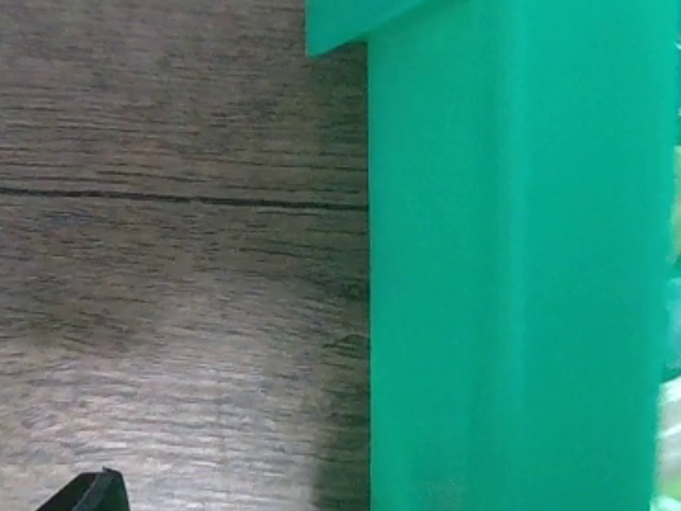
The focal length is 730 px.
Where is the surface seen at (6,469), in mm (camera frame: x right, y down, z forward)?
(-55, 35, 116)

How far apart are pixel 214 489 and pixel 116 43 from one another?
0.075 metres

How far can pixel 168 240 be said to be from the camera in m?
0.114

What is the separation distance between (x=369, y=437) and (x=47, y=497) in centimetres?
5.5

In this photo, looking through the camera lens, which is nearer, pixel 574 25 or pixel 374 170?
pixel 574 25

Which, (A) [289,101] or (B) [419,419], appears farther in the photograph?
(A) [289,101]

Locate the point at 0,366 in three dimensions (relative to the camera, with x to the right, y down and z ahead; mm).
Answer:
(-54, 18, 113)

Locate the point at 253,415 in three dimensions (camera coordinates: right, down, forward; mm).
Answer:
(-15, 27, 122)

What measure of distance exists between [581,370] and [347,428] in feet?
0.280

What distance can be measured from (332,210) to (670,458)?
0.232 feet

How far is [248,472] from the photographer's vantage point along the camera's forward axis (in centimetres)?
12.4

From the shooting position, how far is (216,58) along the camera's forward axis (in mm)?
111

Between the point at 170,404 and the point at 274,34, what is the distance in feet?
0.203

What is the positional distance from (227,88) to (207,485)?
0.066 meters

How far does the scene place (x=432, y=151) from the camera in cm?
7.8

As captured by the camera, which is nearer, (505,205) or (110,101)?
(505,205)

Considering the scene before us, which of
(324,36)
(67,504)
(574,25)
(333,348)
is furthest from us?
(333,348)

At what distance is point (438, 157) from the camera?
0.077 m

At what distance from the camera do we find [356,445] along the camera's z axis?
0.126 m

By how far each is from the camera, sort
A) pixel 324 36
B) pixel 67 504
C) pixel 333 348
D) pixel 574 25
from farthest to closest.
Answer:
pixel 333 348 > pixel 324 36 > pixel 67 504 > pixel 574 25

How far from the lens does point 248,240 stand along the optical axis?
11.7 cm

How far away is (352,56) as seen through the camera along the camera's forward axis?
11.5cm

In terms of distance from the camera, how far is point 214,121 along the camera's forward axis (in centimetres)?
11.2
